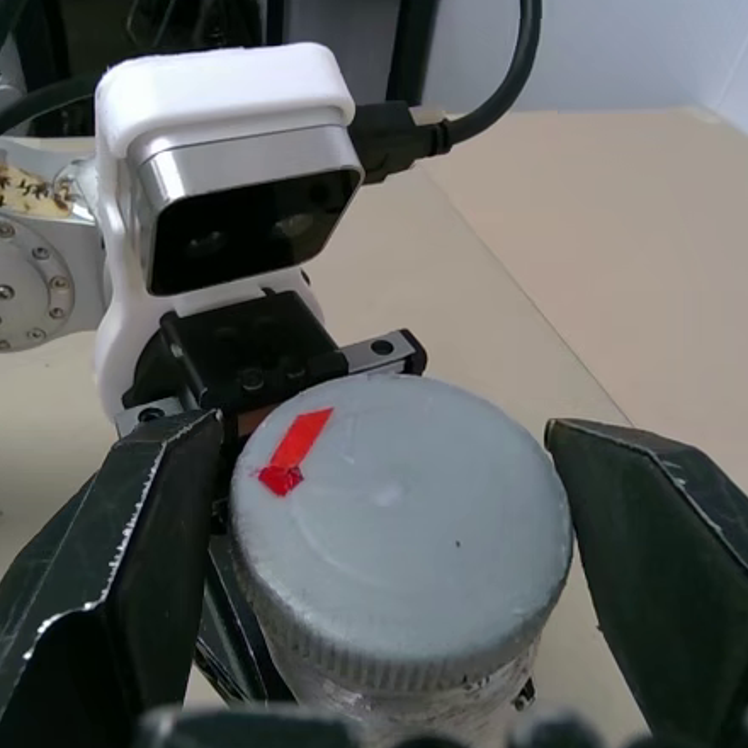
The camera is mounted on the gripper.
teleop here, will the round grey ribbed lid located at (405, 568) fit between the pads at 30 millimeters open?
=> No.
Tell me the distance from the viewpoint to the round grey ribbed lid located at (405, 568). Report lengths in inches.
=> Depth: 3.3 inches.
